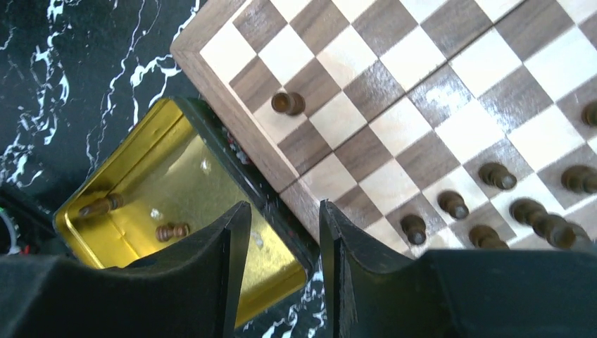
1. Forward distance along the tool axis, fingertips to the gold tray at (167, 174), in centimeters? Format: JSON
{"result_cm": 9.8}
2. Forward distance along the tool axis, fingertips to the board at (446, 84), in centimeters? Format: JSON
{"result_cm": 8.1}
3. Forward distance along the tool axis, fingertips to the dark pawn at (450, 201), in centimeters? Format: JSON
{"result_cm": 2.4}
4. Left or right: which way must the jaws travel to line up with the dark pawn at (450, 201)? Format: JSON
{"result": "right"}
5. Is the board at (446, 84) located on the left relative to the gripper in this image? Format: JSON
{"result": false}
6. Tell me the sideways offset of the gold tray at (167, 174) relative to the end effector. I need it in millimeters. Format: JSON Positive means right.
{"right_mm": -113}
